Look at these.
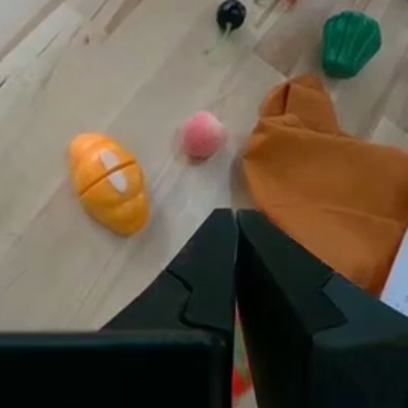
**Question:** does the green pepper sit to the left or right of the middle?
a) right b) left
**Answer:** a) right

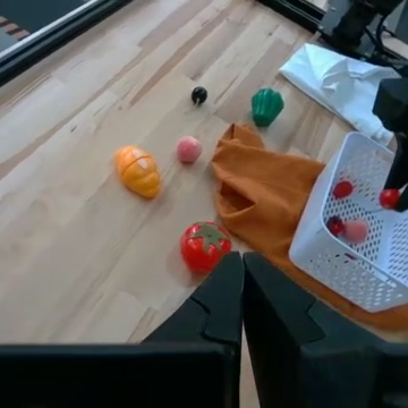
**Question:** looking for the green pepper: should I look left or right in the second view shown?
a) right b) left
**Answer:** a) right

